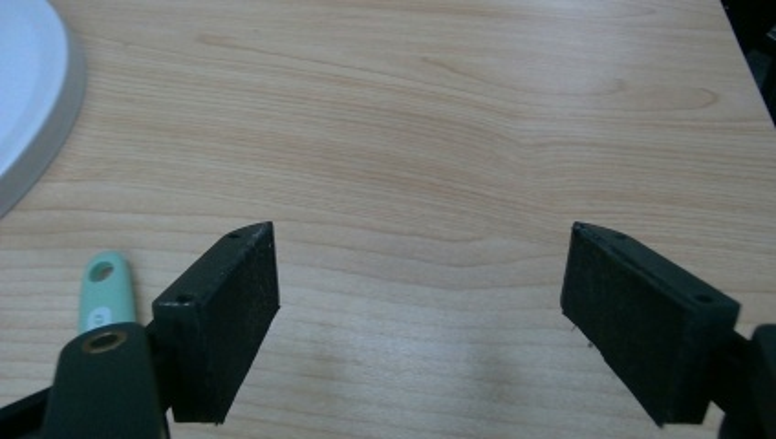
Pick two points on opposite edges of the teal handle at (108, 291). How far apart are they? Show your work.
Physical size ≈ 1.6 cm
Endpoints: (81, 291), (130, 291)
Size in the image = 130 − 81 = 49 px
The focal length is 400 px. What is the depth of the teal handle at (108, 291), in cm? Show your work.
Distance = focal length × physical size / size in the image = 400 × 1.6 / 49 = 13.1 cm
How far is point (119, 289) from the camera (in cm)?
13.3
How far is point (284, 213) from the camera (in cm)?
15.5
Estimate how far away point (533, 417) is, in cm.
12.1
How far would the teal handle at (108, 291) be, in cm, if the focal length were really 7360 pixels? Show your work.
Distance = focal length × physical size / size in the image = 7360 × 1.6 / 49 = 240.3 cm
